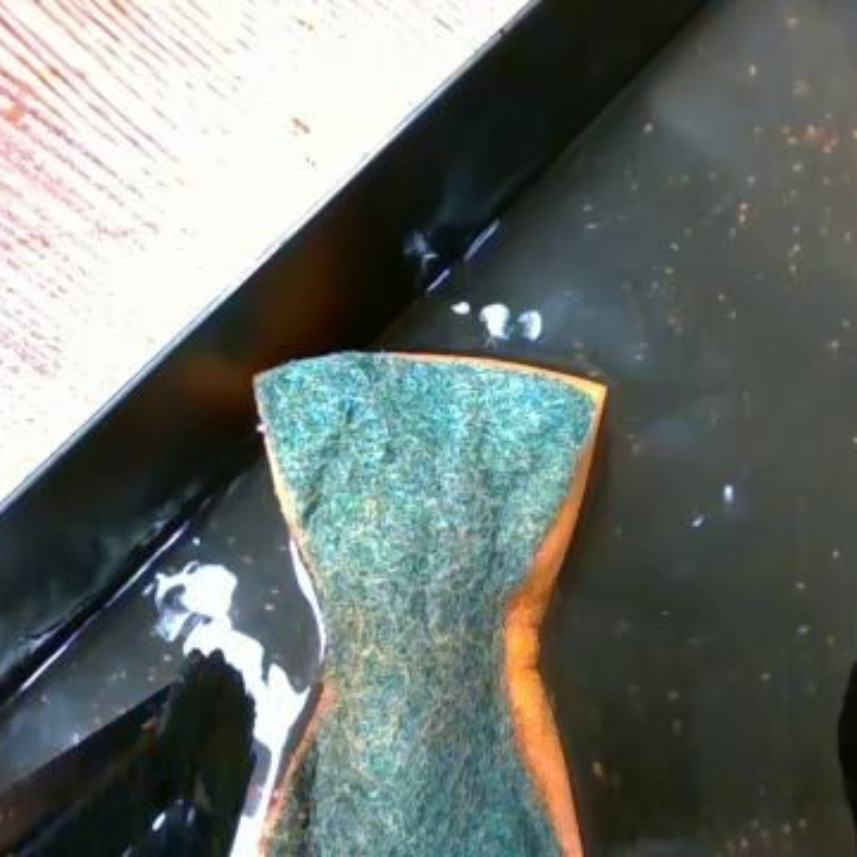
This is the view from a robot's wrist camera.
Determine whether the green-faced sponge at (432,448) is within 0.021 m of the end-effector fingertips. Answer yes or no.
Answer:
No
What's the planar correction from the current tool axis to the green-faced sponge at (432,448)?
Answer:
0.015 m left, 0.023 m up
